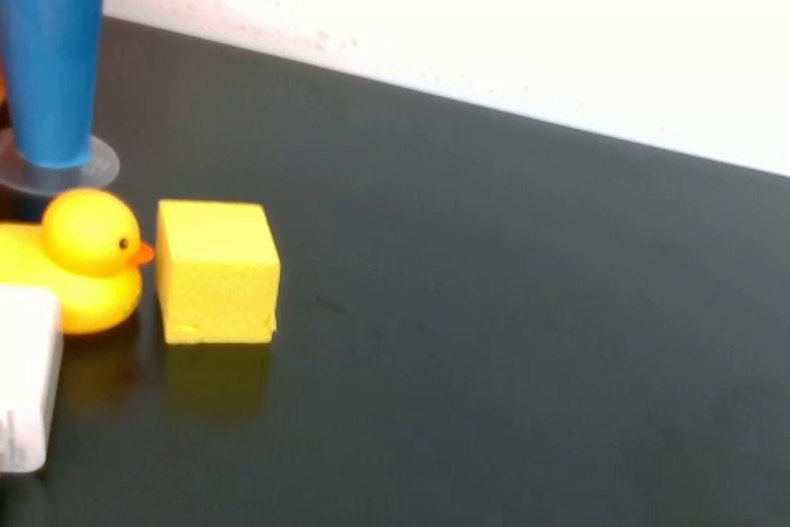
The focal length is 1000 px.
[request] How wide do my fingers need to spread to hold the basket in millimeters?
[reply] I don't see any basket in this image.
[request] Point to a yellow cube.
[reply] <217, 270>
